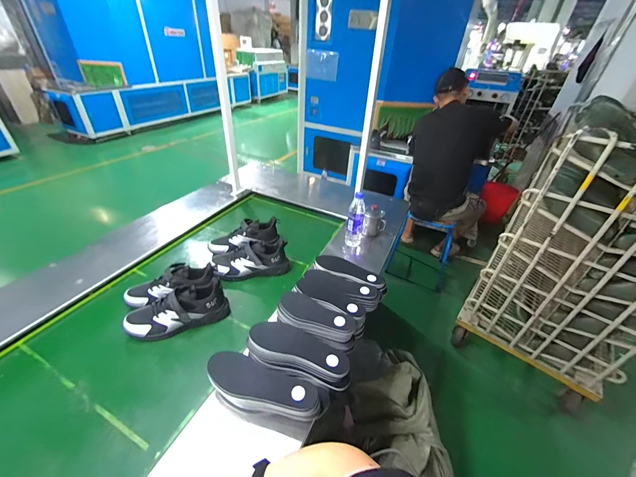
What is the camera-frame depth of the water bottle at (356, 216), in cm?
106.1
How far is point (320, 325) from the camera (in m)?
0.71
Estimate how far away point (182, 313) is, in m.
0.73
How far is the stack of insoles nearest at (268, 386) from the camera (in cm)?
62.0
